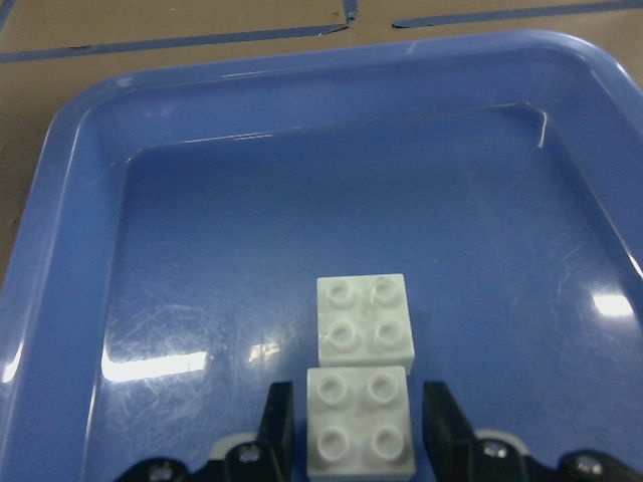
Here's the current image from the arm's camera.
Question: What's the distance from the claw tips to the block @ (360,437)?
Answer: About 2 cm from the block @ (360,437).

